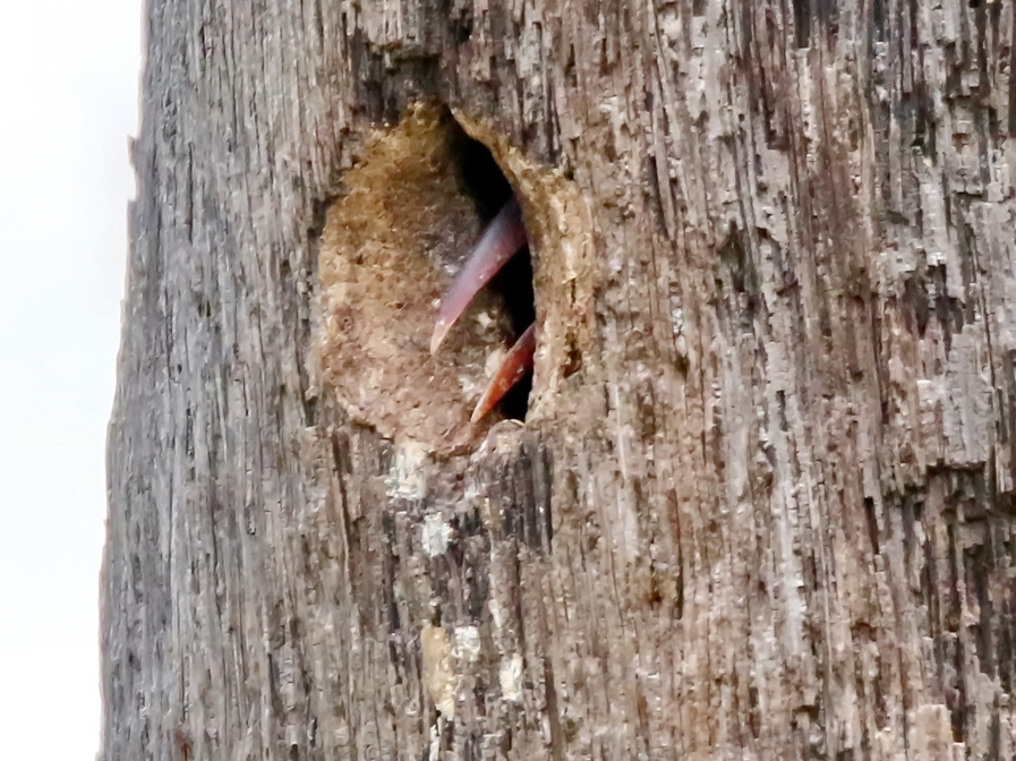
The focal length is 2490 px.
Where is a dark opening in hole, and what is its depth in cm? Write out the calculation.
Position in the image: (519, 265)
Opposite edges: (447, 113), (523, 417)
Apparent size = √((523 - 447)² + (417 - 113)²) = 313 px
Real size ≈ 9.0 cm
Depth = focal length · real size / apparent size = 2490 · 9.0 / 313 = 71.6 cm
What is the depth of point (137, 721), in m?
0.748
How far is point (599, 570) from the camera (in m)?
0.651
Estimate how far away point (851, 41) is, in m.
0.637
